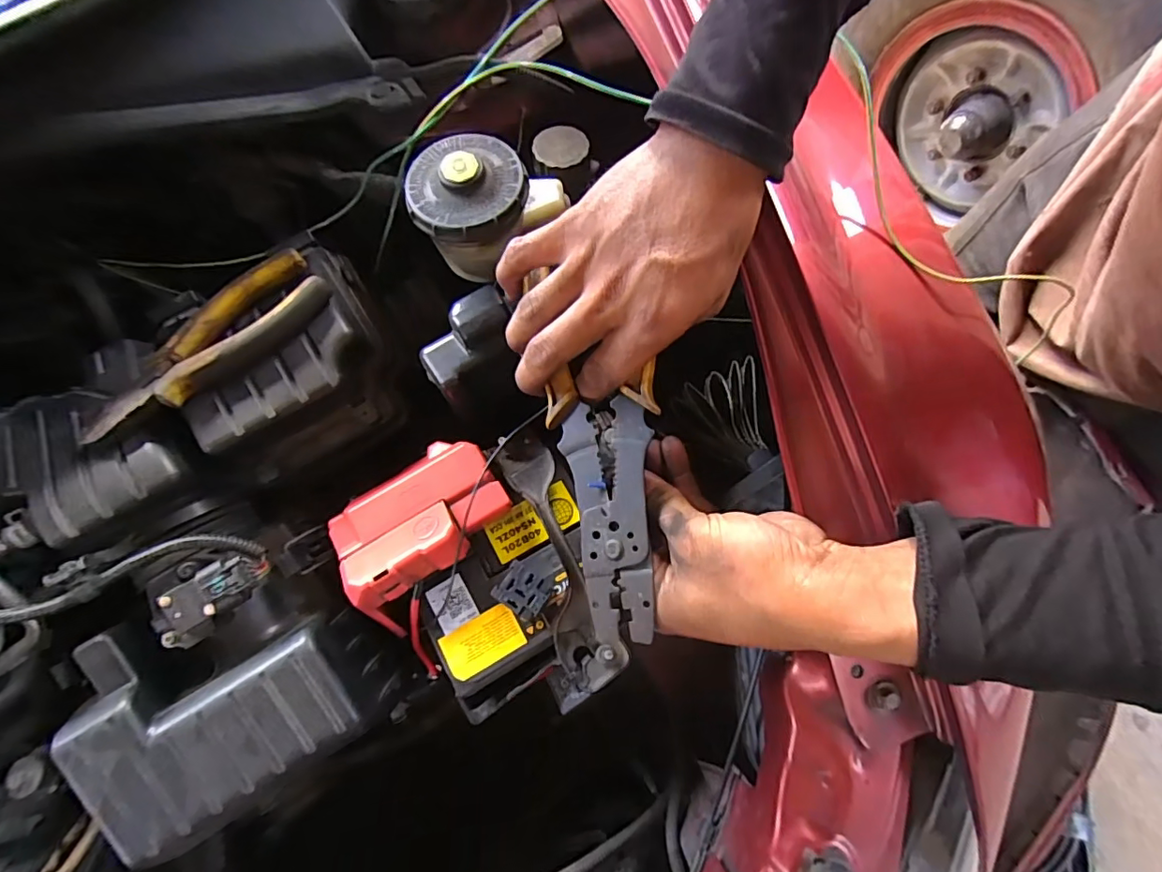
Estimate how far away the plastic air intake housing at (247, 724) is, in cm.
35.2
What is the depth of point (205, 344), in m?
0.306
